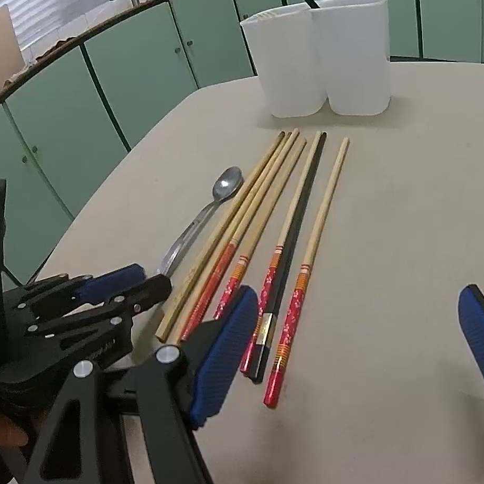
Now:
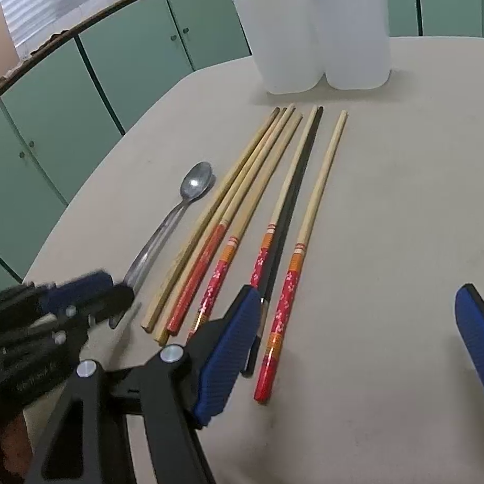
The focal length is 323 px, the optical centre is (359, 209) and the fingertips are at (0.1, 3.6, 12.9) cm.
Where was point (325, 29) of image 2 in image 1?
[329, 57]
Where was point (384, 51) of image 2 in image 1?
[385, 78]
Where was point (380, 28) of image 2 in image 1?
[381, 55]
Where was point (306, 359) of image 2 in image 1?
[311, 369]
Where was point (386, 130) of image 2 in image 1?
[386, 157]
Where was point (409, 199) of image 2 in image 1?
[406, 223]
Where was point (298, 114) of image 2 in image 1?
[302, 138]
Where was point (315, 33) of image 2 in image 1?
[319, 60]
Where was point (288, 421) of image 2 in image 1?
[293, 426]
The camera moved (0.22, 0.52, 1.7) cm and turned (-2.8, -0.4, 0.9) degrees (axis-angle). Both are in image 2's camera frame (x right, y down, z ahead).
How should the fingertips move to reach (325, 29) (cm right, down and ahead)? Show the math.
In image 1: (329, 57)
Lens distortion: too large to triangulate
Estimated depth ≈ 26.8 cm
Right of the camera ≈ -3.1 cm
Down from the camera ≈ -16.9 cm
From the fingertips = (right, down, depth) - fingertips = (-3.1, -16.9, 26.8) - (0.1, 3.6, 12.9) = (-3.2, -20.5, 13.9) cm
Would closing now pinch that exact spot? no
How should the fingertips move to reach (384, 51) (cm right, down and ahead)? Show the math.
In image 1: (385, 78)
Lens distortion: too large to triangulate
Estimated depth ≈ 29.2 cm
Right of the camera ≈ 2.5 cm
Down from the camera ≈ -15.6 cm
From the fingertips = (right, down, depth) - fingertips = (2.5, -15.6, 29.2) - (0.1, 3.6, 12.9) = (2.4, -19.2, 16.3) cm
Would closing now pinch that exact spot? no
